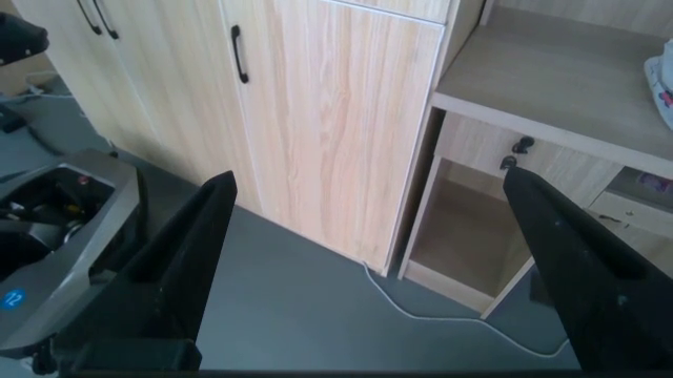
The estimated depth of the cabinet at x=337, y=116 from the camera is 26.3 in.
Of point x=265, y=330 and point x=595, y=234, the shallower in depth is point x=595, y=234.
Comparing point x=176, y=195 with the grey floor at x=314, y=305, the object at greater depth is point x=176, y=195.
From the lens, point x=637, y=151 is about 18.6 in away.
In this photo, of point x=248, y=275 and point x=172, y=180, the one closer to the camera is point x=248, y=275.
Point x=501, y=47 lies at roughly 25.3 in from the camera.
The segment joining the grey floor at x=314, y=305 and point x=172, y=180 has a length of 26.1 in.
